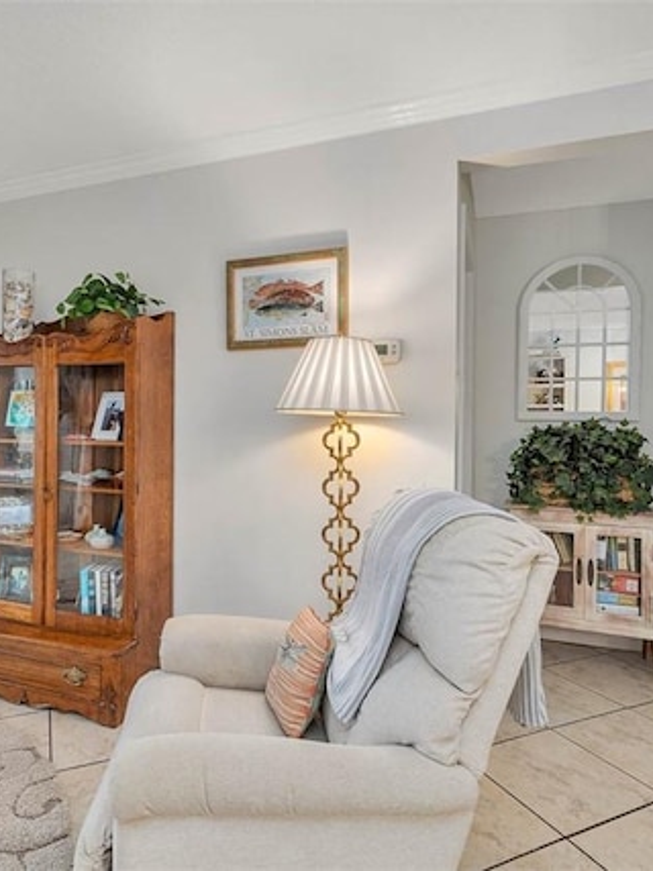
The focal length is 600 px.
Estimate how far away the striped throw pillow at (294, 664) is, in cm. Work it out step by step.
Edge pixels: (318, 615), (280, 729)
Physical size ~ 33.7 cm
Size in the image = sqrt((318 - 280)**2 + (729 - 615)**2) = 120 px
Distance = focal length * physical size / size in the image = 600 * 33.7 / 120 = 168.5 cm
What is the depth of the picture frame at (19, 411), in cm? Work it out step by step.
Edge pixels: (19, 388), (19, 429)
Physical size ~ 19.7 cm
Size in the image = 429 - 388 = 41 px
Distance = focal length * physical size / size in the image = 600 * 19.7 / 41 = 288.3 cm
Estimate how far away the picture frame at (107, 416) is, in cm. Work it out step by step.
Edge pixels: (113, 391), (105, 441)
Physical size ~ 23.0 cm
Size in the image = sqrt((113 - 105)**2 + (441 - 391)**2) = 51 px
Distance = focal length * physical size / size in the image = 600 * 23.0 / 51 = 270.6 cm
